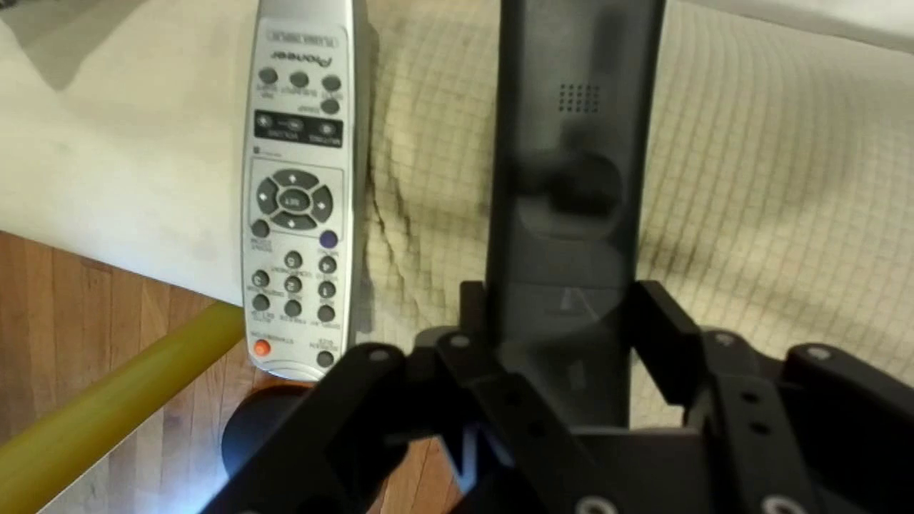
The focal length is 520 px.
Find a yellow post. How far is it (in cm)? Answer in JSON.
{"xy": [121, 407], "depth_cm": 53.6}
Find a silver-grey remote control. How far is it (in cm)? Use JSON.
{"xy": [298, 200], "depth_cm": 20.3}
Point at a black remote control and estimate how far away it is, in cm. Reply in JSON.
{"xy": [571, 236], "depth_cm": 16.6}
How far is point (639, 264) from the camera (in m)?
0.21
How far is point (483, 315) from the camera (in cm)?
14.0
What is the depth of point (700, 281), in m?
0.21
